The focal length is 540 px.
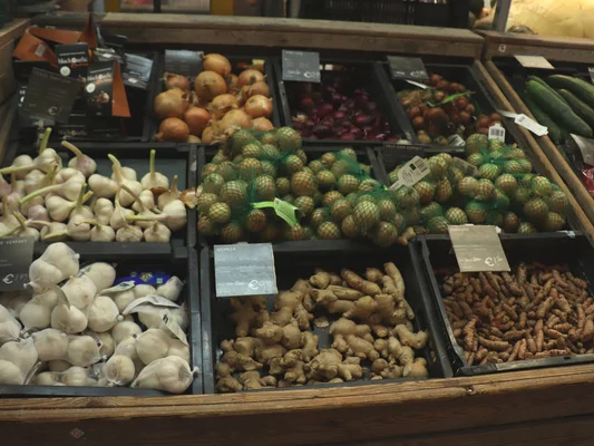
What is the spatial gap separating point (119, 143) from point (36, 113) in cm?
36

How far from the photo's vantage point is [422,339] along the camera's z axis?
73.3 inches

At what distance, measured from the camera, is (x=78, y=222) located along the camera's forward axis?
191 cm

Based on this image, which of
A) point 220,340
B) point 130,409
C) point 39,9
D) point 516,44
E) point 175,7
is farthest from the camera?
point 175,7

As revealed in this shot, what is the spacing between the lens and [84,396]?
57.6 inches

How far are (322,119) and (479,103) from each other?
3.14 ft

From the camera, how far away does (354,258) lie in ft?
6.96

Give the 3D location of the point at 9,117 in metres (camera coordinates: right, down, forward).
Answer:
(-1.29, -0.47, 2.41)

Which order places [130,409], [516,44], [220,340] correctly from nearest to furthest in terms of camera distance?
[130,409] → [220,340] → [516,44]

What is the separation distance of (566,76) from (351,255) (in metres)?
2.14

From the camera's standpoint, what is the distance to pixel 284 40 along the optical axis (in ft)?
10.0

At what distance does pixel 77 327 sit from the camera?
5.34 ft

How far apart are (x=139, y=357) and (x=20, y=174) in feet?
3.40

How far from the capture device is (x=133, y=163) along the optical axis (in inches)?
96.1

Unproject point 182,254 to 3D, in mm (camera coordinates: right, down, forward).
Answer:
(-412, 114, 1932)

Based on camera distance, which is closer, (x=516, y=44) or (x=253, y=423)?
(x=253, y=423)

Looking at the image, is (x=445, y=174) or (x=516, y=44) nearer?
(x=445, y=174)

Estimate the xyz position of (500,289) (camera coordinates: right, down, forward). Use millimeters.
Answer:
(811, 264, 2149)

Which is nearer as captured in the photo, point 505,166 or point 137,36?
point 505,166

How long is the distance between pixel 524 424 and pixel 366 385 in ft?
1.96

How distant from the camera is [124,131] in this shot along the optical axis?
2.51m

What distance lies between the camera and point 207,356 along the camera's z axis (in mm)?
1651

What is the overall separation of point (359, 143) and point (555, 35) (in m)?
1.98
